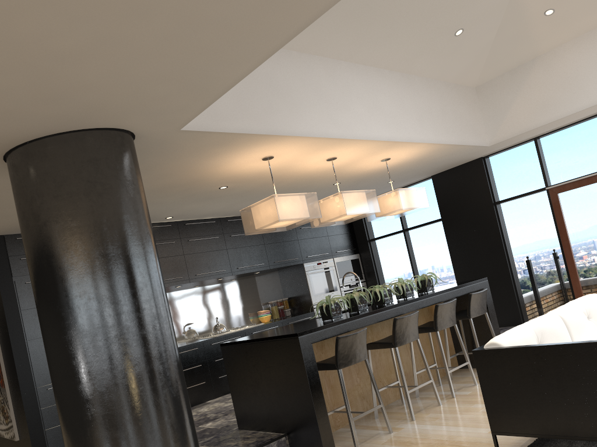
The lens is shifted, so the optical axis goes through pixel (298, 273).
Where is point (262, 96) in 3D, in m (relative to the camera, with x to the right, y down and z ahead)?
(-0.30, -1.49, 4.36)

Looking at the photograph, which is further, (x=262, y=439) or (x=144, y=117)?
(x=262, y=439)

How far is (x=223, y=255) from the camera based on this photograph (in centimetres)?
753

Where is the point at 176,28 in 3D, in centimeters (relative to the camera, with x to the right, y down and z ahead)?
(-58, -117, 245)

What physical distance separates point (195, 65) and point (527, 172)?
5716 mm

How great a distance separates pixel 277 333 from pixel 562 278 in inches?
177

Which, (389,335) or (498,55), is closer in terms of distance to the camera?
(389,335)

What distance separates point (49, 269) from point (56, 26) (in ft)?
5.38

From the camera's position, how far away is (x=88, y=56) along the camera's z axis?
2.52m

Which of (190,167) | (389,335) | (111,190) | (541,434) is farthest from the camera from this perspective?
(389,335)

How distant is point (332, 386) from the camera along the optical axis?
5047 mm

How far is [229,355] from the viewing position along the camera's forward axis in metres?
4.91

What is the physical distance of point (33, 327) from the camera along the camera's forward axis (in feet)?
18.8

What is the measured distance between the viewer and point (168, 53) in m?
2.66

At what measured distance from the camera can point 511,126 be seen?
6626 millimetres

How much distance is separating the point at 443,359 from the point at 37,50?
14.4 ft

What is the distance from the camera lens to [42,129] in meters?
3.23

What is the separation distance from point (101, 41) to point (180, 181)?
110 inches

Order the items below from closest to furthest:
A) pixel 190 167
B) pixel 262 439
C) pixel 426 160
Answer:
1. pixel 262 439
2. pixel 190 167
3. pixel 426 160

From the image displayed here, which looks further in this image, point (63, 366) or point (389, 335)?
point (389, 335)

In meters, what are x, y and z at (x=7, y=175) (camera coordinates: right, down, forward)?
(-2.21, -0.74, 3.90)

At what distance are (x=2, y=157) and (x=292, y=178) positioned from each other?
10.8 ft

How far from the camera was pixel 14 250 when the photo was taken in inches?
226
